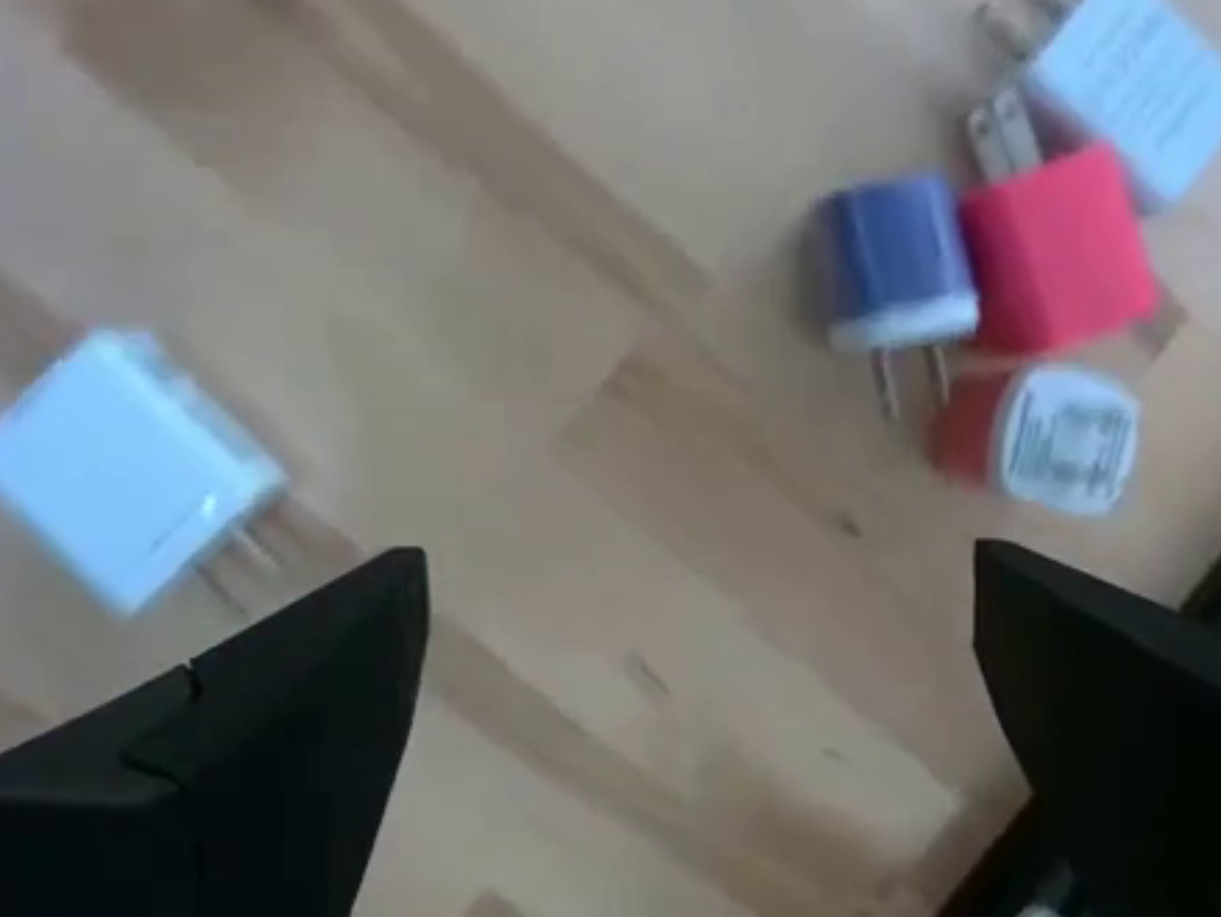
Question: If the white charger at (x=118, y=461) got shoved away from the red charger at (x=1052, y=227), would it move to the right from the camera's view?
Answer: no

Question: To move the white charger at (x=118, y=461) onto the spot of the red charger at (x=1052, y=227) by the shortest path, which way does it go in the image, left or right?
Answer: right

